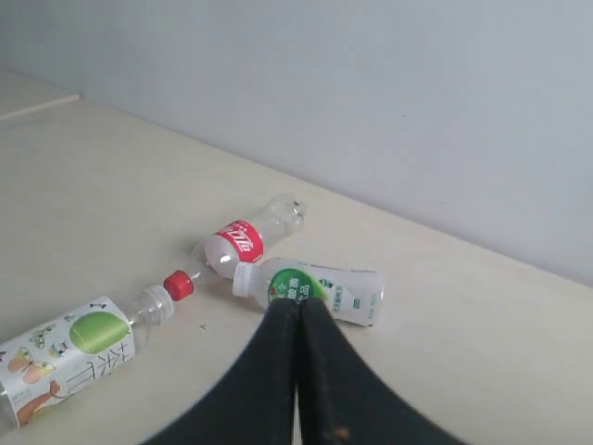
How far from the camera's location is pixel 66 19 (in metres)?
0.914

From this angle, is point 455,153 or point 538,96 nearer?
point 538,96

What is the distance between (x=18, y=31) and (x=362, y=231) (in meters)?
0.882

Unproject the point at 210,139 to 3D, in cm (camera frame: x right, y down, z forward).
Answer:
(-16.3, -12.9, 88.3)

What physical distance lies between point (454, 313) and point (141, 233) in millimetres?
434

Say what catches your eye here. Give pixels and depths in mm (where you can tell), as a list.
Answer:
- green-white label (320, 290)
- butterfly label (75, 348): 413 mm

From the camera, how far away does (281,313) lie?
10.4 cm

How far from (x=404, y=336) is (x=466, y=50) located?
357 mm

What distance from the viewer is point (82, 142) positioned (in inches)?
33.82

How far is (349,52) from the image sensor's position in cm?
65.0

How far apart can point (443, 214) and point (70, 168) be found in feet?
2.029

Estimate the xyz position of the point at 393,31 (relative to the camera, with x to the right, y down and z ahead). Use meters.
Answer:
(0.129, -0.231, 0.605)

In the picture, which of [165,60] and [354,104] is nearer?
[354,104]

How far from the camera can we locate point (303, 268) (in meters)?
0.513

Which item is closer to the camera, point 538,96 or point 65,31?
point 538,96

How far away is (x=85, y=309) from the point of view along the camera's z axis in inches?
17.61

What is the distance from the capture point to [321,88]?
2.303 feet

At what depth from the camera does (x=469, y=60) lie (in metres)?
0.577
